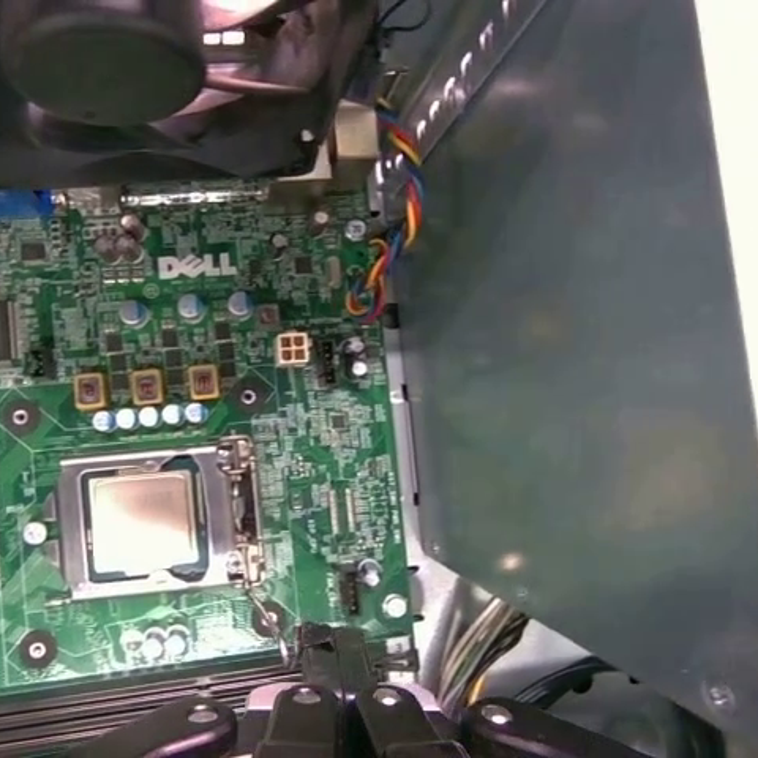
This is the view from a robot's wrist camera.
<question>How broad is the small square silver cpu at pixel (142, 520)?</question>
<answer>3.3 centimetres</answer>
